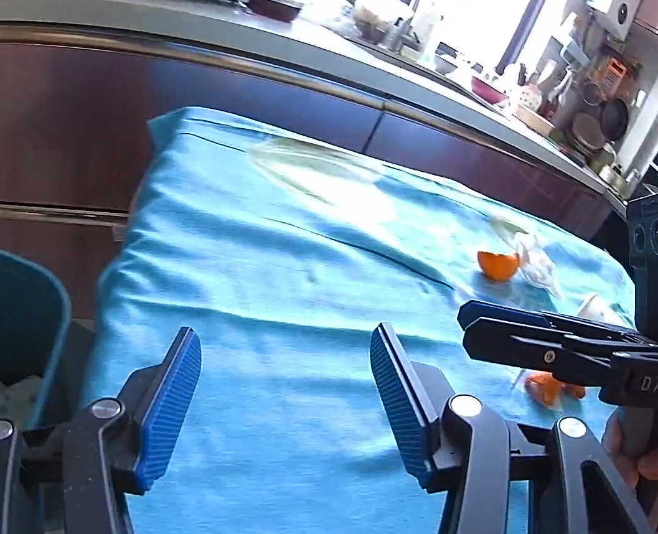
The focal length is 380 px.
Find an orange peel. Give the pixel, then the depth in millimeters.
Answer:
[497,263], 359 millimeters

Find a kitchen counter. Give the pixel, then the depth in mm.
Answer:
(218, 20), 445 mm

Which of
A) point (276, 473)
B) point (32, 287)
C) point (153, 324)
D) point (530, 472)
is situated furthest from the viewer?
point (32, 287)

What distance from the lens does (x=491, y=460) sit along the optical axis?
6.5 centimetres

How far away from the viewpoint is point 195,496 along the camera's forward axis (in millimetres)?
126

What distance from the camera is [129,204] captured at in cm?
60.3

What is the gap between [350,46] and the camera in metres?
0.726

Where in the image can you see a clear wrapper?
[538,263]

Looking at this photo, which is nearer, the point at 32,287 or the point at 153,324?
the point at 153,324

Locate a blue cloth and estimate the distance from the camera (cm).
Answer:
[281, 269], 24.9 cm

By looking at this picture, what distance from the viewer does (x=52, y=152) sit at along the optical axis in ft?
1.537

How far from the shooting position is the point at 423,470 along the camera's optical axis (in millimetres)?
72

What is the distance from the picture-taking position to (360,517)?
0.150 m

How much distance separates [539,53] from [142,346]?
6.422ft

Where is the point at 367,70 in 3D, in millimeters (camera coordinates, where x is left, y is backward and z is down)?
(-74, -603, -338)

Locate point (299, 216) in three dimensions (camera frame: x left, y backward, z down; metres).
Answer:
(0.023, -0.299, -0.039)

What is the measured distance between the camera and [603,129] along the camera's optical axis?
5.379 ft

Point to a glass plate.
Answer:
(319, 168)

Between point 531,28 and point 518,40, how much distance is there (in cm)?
10.6

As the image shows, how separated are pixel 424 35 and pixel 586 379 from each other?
1.265m

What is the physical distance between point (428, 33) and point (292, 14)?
24.60 inches

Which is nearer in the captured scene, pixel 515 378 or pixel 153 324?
pixel 153 324
